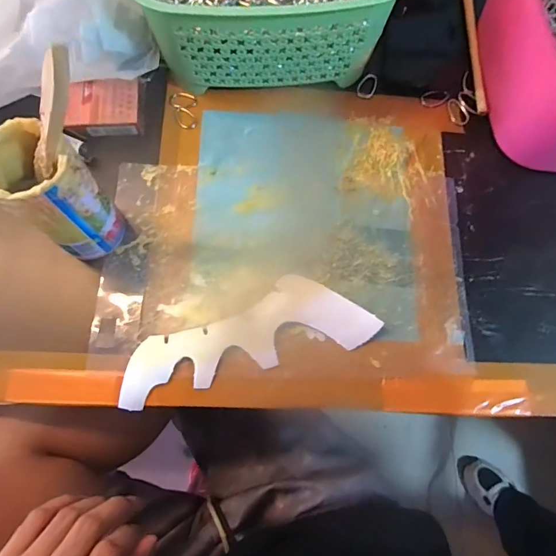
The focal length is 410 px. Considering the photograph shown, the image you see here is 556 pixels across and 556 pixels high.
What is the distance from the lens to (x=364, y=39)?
40.5cm

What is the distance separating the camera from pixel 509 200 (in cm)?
42.8

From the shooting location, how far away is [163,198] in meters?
0.423

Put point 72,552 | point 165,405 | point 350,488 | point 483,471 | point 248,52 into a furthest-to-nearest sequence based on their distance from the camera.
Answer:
1. point 483,471
2. point 350,488
3. point 248,52
4. point 165,405
5. point 72,552

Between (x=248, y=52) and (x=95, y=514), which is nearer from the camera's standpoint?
(x=95, y=514)

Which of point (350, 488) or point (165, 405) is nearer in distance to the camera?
point (165, 405)

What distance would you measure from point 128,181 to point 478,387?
15.75 inches

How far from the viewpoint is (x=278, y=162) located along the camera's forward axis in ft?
1.421

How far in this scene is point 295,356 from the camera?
0.375 m

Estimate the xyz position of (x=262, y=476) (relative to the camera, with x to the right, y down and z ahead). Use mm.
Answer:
(-19, 239, 485)

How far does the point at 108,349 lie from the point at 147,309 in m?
0.050

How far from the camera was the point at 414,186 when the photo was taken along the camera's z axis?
43.2 cm

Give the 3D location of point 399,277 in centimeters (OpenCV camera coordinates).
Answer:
(11.8, -0.1, 39.6)

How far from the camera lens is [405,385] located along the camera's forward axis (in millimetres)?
369

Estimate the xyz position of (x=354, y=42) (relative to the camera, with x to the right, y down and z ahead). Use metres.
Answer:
(0.076, -0.232, 0.404)

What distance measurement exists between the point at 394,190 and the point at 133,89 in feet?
0.964

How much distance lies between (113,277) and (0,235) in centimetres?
12.9

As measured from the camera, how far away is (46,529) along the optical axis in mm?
279

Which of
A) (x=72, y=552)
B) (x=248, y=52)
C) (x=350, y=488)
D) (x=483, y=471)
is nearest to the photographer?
(x=72, y=552)

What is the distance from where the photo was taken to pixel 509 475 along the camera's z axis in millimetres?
1035

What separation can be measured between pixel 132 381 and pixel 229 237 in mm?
162

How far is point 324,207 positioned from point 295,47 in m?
0.154

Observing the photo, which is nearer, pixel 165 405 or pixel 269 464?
pixel 165 405
